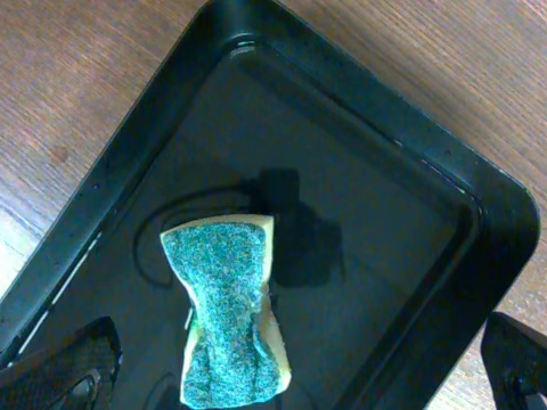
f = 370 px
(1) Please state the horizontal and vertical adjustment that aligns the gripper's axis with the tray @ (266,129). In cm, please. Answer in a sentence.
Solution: Move the gripper 2.0 cm to the left and 2.1 cm up.
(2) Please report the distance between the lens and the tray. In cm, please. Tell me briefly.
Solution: Around 20.2 cm.
